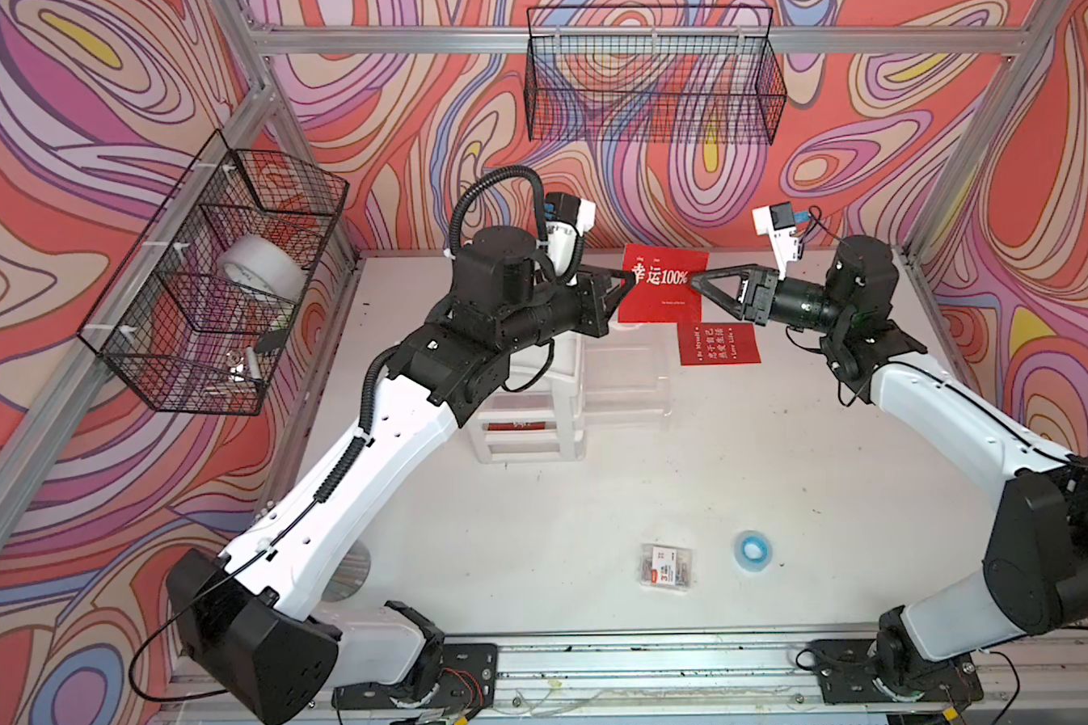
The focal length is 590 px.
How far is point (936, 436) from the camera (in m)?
0.549
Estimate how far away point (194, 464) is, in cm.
80.9
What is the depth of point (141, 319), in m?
0.665
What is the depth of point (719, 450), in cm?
94.8
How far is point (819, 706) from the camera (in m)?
0.735
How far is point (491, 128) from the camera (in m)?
1.055
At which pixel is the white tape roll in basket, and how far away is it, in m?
(247, 259), 0.767 m
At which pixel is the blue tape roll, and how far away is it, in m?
(754, 550), 0.848 m
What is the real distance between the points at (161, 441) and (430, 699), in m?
0.467
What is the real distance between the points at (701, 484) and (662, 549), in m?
0.125
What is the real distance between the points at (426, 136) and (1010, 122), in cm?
99.9
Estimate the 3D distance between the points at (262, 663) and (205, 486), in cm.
56.5
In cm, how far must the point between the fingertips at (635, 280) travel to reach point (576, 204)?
12.5
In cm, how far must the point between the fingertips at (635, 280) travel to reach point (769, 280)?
15.4
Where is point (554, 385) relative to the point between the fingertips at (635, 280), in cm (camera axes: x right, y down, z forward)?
-10.1, 13.3, 8.2
